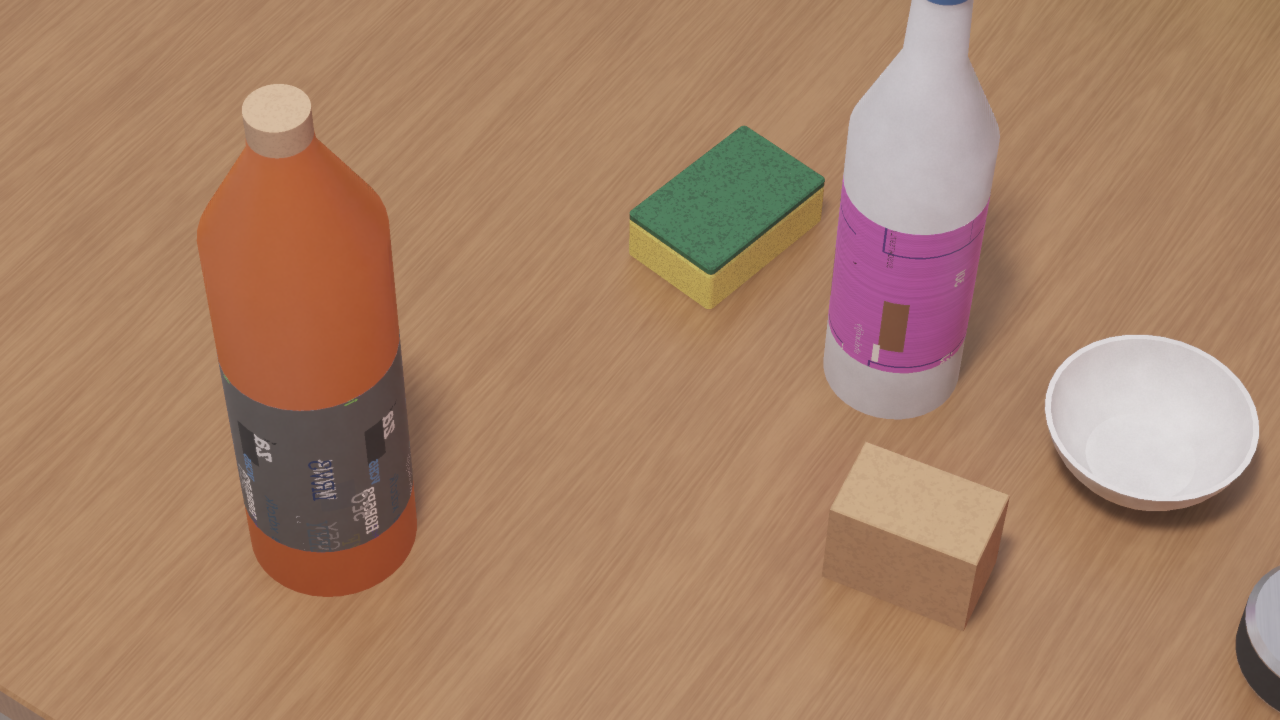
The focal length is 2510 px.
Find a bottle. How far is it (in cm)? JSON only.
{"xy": [309, 354], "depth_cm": 115.4}
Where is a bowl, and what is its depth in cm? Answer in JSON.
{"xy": [1150, 422], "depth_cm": 138.0}
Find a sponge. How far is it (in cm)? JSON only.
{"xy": [726, 216], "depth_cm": 143.0}
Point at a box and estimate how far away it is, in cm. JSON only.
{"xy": [914, 535], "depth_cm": 125.9}
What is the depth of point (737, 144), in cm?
146.7
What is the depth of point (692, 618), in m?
1.298
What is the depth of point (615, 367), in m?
1.405
